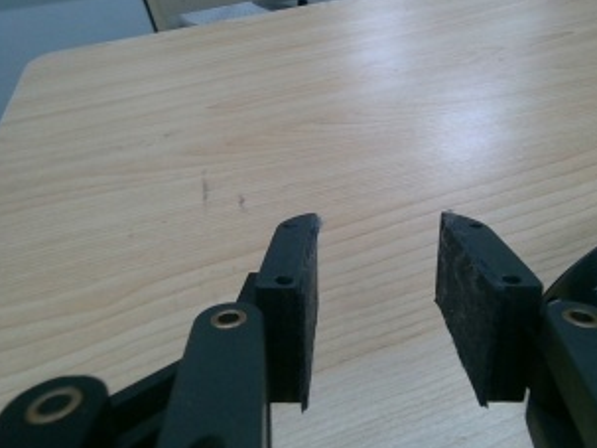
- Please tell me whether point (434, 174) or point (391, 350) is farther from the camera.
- point (434, 174)
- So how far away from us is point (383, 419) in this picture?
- about 0.158 m
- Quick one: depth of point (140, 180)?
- about 0.283 m
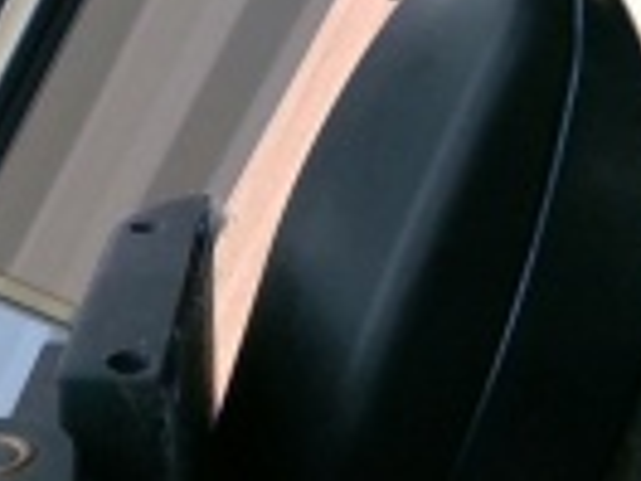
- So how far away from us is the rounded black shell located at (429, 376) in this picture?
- about 0.075 m
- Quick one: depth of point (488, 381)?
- about 0.076 m
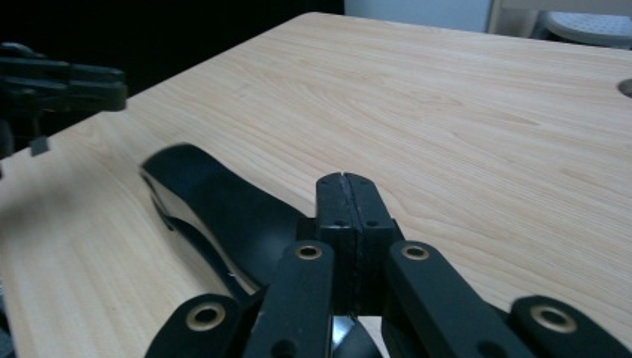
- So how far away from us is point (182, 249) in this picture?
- about 0.255 m
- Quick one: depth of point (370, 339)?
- about 0.171 m
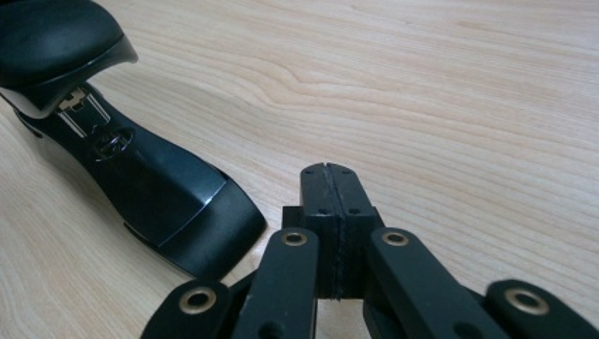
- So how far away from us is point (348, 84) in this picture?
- about 0.203 m
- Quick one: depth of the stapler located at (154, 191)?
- about 0.150 m
